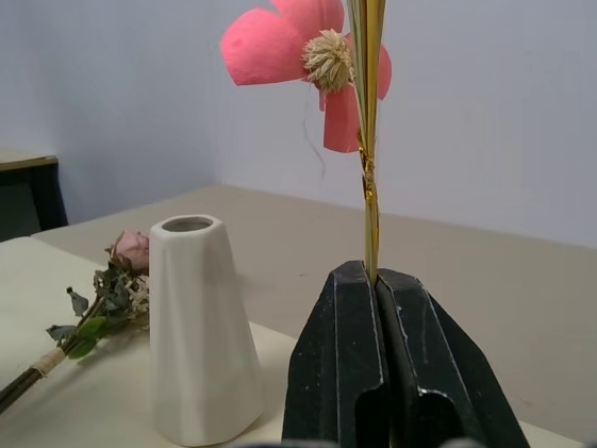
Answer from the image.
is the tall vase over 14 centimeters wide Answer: No
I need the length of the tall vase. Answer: A ruler laid along the tall vase would read about 14.7 centimeters.
